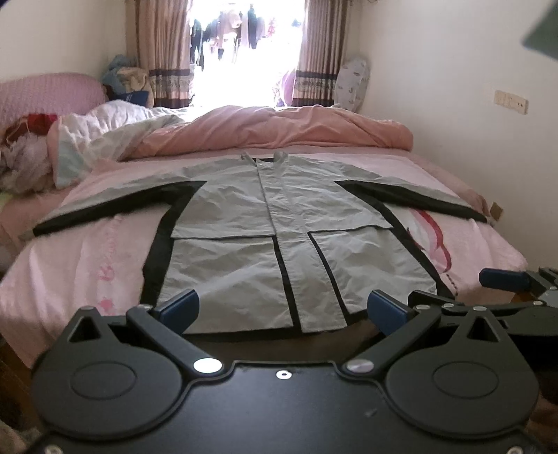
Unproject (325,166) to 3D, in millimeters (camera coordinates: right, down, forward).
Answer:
(138, -223, 890)

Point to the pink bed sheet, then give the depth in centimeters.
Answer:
(87,265), 45.1 centimeters

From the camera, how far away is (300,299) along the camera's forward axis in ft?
1.443

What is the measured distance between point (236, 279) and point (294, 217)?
24.9 centimetres

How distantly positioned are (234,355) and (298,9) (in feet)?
12.528

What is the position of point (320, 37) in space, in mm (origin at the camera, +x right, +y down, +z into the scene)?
(428, -2364, 2548)

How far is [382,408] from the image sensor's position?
45mm

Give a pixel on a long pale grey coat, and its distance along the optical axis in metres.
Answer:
[279, 224], 0.625 metres

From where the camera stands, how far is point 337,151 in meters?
1.159

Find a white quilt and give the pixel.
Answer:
(115, 129)

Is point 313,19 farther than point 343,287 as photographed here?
Yes

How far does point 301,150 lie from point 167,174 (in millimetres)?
593

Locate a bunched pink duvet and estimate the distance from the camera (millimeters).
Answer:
[279, 129], 1191 millimeters

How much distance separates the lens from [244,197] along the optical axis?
70.8 centimetres

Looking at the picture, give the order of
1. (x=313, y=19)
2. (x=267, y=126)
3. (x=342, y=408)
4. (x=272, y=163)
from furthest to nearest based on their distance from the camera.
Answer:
1. (x=313, y=19)
2. (x=267, y=126)
3. (x=272, y=163)
4. (x=342, y=408)

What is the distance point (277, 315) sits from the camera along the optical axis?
41.3 centimetres

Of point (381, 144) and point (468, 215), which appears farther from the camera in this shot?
point (381, 144)

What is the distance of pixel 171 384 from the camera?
50 mm

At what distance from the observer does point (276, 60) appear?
305.7 centimetres

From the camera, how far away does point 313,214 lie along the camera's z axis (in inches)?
26.12

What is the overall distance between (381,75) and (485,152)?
1.548 metres
